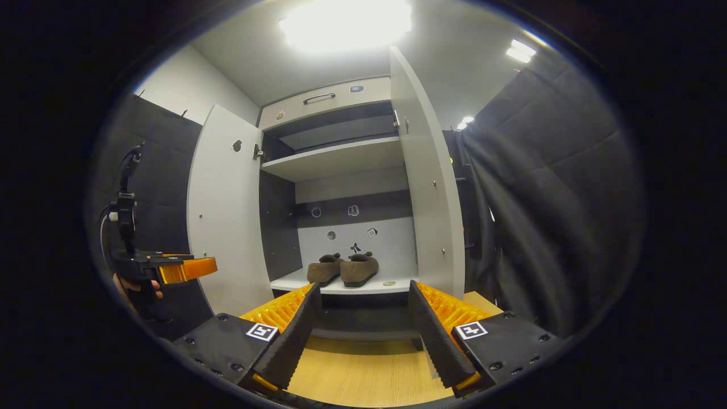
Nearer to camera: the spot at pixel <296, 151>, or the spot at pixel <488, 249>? The spot at pixel <296, 151>
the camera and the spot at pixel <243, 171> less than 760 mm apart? Yes
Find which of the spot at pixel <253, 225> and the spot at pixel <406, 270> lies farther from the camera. The spot at pixel <406, 270>
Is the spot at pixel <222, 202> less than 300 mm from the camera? No
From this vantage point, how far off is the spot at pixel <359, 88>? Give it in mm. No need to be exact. 496 mm
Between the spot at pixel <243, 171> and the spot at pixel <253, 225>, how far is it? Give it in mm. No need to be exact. 187 mm
